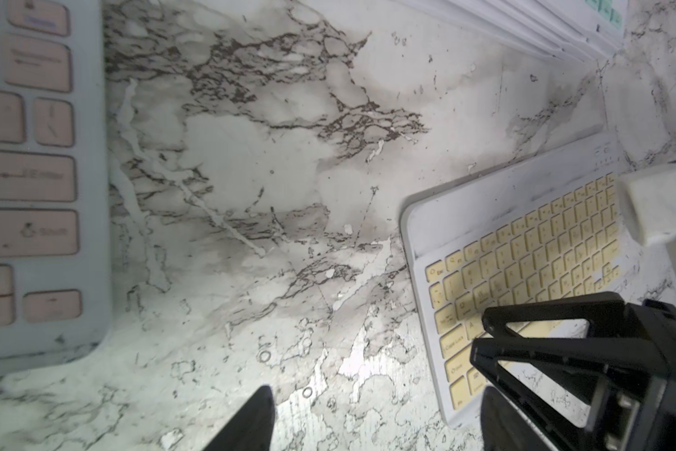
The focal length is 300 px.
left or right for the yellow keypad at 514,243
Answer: Right
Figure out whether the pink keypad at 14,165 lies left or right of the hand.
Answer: Left
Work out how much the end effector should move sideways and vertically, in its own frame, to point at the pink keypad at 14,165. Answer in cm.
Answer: 11.3 cm left; 6.2 cm up
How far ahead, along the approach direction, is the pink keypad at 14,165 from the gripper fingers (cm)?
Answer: 3.2 cm
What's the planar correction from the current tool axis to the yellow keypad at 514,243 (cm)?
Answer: 11.1 cm right; 2.5 cm down
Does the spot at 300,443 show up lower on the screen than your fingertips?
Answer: Yes
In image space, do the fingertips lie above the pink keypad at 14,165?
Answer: No
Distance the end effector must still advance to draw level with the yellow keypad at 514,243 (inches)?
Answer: 5.4 in
